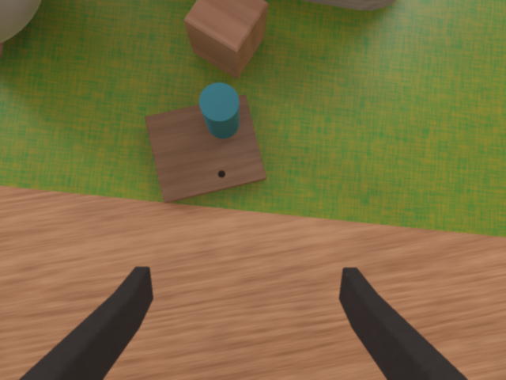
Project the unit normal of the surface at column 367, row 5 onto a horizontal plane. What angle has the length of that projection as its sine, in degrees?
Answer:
90 deg.
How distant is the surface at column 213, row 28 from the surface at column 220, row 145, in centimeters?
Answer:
7 cm.
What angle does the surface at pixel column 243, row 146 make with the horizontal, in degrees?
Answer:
0 deg.
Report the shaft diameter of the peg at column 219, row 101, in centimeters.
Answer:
2 cm.
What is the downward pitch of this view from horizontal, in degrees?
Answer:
85 deg.
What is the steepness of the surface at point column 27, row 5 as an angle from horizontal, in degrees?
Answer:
67 deg.
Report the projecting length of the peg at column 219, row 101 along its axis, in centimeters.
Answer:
4 cm.
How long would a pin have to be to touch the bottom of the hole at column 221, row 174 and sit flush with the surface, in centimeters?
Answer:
1 cm.
